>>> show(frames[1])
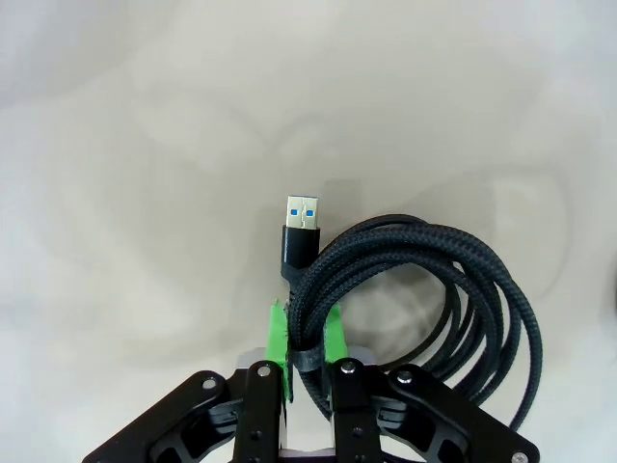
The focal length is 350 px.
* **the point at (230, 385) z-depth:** 10.2 cm
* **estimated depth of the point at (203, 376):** 10.1 cm
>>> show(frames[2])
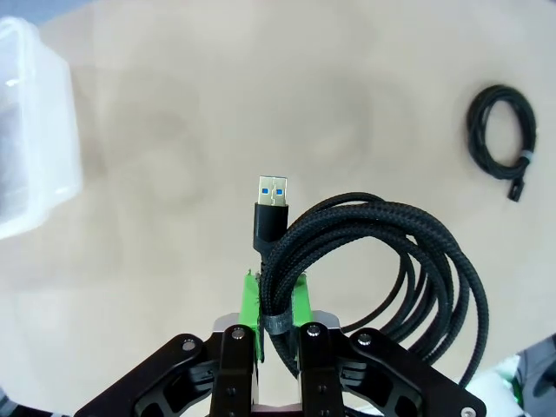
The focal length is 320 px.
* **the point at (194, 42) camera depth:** 29.8 cm
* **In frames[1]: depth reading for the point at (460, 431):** 7.8 cm
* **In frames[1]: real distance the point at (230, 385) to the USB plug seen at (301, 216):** 7.0 cm
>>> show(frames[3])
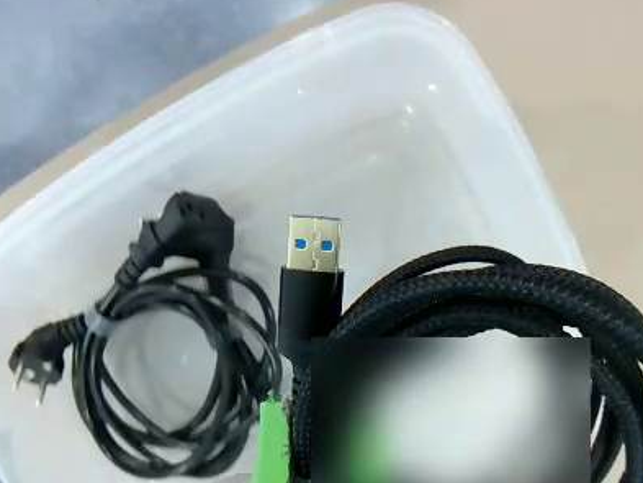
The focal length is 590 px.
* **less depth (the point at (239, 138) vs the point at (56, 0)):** The point at (239, 138)
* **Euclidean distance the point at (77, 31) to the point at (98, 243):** 120.4 cm
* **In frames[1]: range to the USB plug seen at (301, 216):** 13.9 cm
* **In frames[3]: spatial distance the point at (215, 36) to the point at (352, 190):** 105.1 cm
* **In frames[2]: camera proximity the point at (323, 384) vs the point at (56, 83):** The point at (323, 384)
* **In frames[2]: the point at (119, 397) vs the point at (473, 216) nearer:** The point at (119, 397)
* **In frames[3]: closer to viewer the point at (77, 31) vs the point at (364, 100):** The point at (364, 100)
